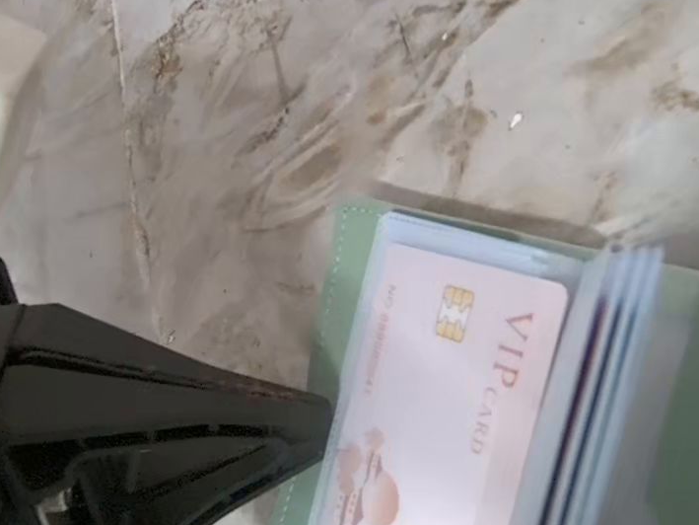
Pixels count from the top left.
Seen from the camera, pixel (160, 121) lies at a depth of 28.9cm.
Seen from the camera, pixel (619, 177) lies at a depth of 14.3cm.
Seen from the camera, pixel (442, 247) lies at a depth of 15.6cm.
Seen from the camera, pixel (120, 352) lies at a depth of 16.8cm.
